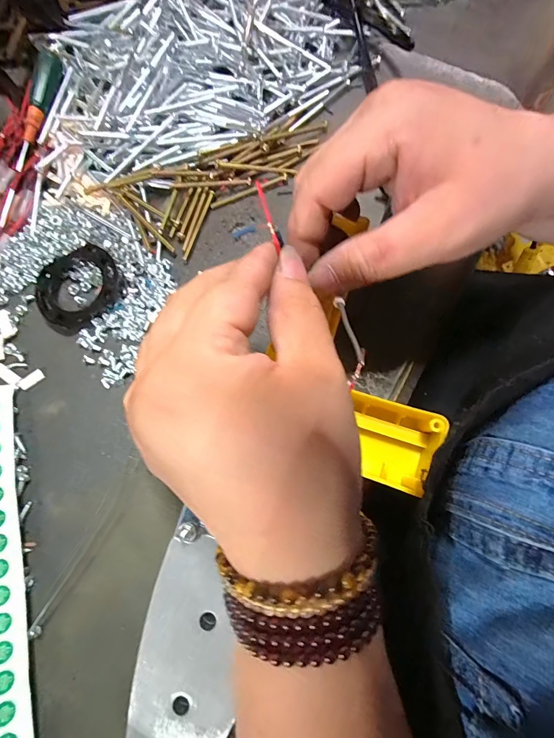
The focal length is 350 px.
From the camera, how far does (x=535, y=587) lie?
12.0 cm

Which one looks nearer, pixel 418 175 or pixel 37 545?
pixel 418 175

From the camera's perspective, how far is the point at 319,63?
0.264 meters

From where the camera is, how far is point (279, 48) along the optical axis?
26.0 cm

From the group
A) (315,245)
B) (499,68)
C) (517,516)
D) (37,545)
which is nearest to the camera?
(517,516)

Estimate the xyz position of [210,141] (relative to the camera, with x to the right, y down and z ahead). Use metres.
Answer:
(-0.048, -0.163, 0.253)

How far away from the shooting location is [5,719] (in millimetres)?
170

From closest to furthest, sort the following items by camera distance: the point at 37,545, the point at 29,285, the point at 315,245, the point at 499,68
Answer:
the point at 315,245 → the point at 37,545 → the point at 29,285 → the point at 499,68

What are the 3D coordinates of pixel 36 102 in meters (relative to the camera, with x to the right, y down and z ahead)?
(-0.180, -0.200, 0.263)

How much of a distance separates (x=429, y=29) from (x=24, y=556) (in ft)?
1.562

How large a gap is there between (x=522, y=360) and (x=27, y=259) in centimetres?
35.0

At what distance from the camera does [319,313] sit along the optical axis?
0.131 metres

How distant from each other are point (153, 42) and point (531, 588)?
0.394 metres

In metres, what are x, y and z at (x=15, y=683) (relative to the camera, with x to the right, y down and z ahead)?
(-0.132, 0.158, 0.176)

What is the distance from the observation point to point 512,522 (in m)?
0.128

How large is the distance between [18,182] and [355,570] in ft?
1.074

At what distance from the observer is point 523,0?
29.9 cm

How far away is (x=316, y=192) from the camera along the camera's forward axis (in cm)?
14.1

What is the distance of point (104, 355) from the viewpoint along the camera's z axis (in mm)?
226

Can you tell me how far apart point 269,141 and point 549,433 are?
23.8cm

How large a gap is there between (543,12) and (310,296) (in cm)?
37.2

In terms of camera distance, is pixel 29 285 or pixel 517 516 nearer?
pixel 517 516
